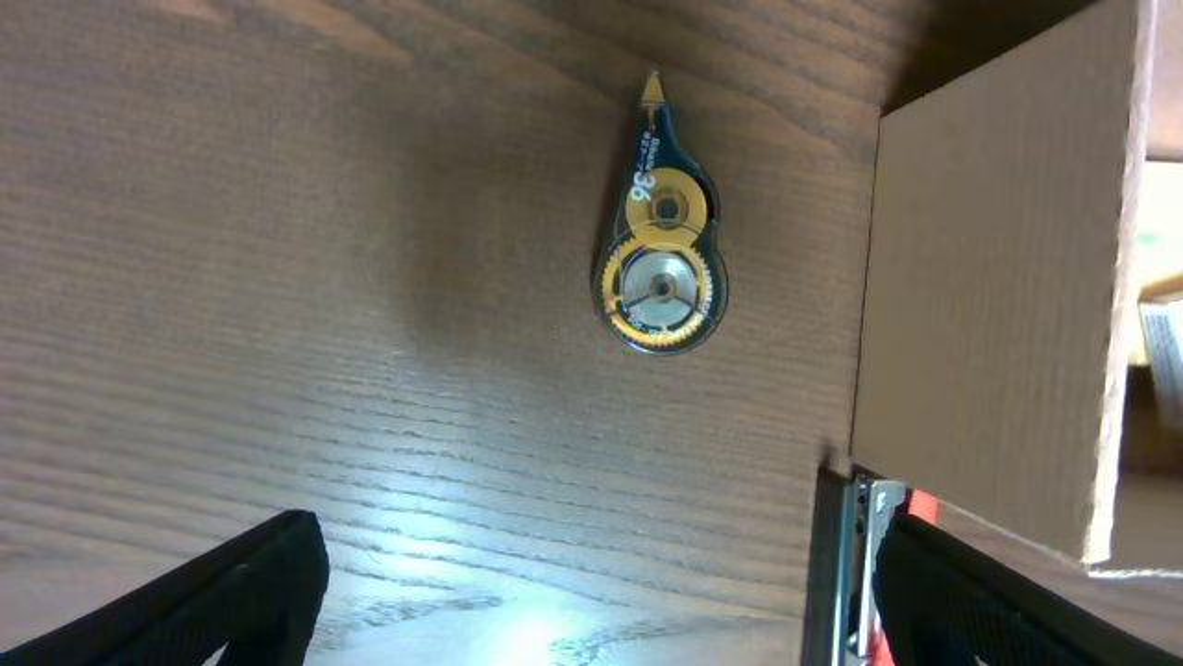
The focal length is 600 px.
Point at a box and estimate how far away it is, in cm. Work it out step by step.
Location: (1000, 306)
Opposite edges: (1017, 49), (1017, 535)
Size in the image = 535 - 49 = 486 px
Physical size: about 13.4 cm
Distance = focal length * physical size / size in the image = 600 * 13.4 / 486 = 16.5 cm
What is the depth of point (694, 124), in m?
0.22
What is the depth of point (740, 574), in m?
0.23
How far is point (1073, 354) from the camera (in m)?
0.15
